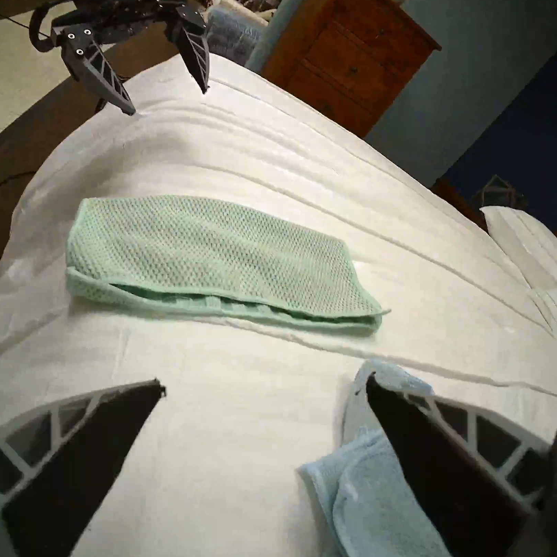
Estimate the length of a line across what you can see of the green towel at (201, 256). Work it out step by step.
True span ≈ 27.1 cm
Endpoints: (67, 244), (355, 271)
Span in the image = √((355 - 67)² + (271 - 244)²) = 289 px
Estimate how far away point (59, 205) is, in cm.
40.4
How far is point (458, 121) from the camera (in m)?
2.269
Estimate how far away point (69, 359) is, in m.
0.196
